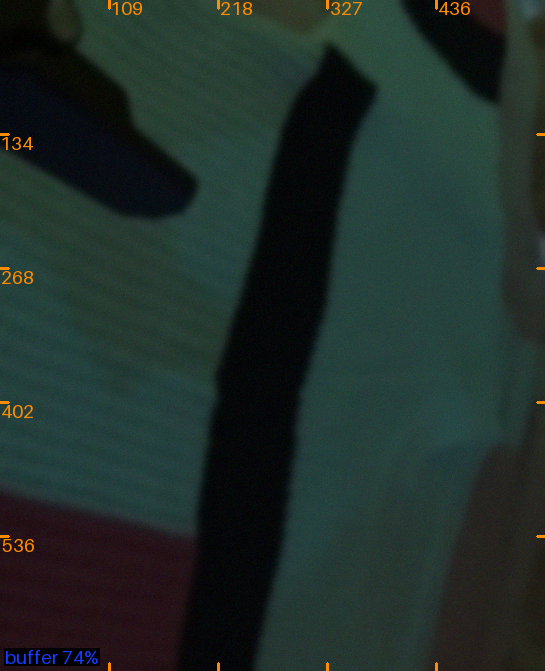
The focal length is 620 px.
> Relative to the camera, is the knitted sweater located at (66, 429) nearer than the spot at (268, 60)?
Yes.
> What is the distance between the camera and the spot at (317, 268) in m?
0.294 m.
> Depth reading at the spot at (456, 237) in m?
0.370 m.
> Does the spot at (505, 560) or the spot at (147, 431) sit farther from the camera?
The spot at (505, 560).
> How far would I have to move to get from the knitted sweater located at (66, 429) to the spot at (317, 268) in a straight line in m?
0.139 m.
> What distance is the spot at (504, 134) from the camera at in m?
0.410 m.
